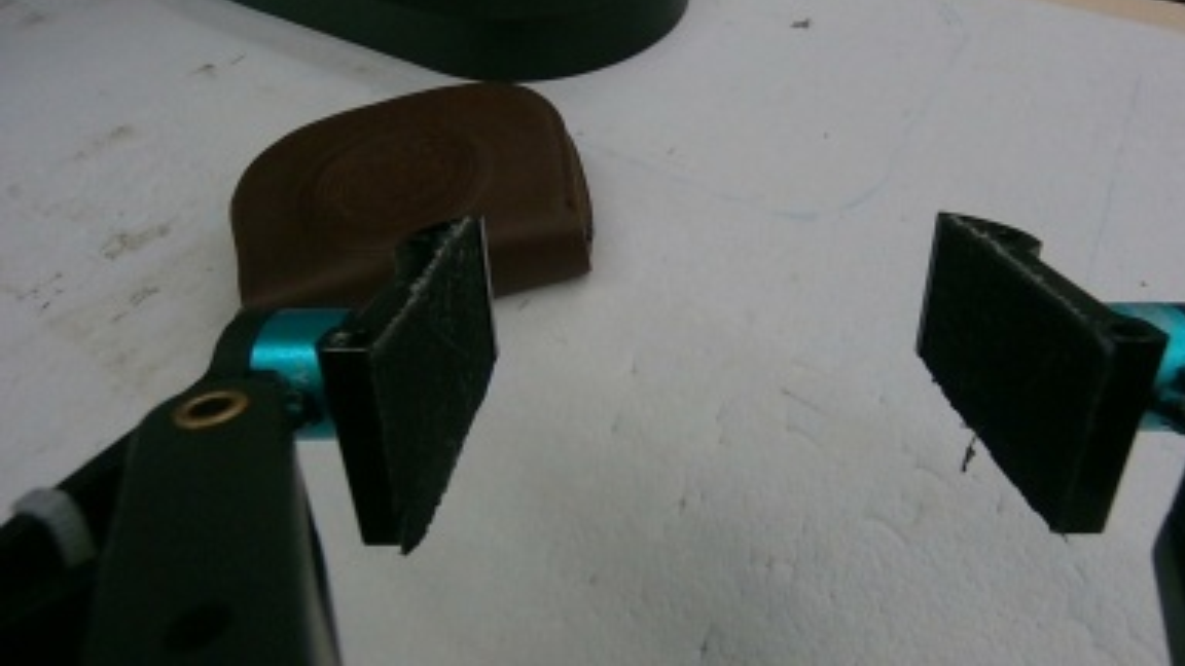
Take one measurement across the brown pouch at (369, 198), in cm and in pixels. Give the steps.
True size ≈ 10.7 cm
Edges: (231, 210), (585, 181)
Size in pixels = √((585 - 231)² + (210 - 181)²) = 355 px
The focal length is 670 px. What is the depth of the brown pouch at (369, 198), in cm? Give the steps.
Distance from the camera = focal length × true size / size in pixels = 670 × 10.7 / 355 = 20.2 cm
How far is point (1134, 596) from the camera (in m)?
0.147
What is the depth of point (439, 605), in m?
0.152
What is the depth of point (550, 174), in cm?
20.4
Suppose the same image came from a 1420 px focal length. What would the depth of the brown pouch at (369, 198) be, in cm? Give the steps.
Distance from the camera = focal length × true size / size in pixels = 1420 × 10.7 / 355 = 42.8 cm
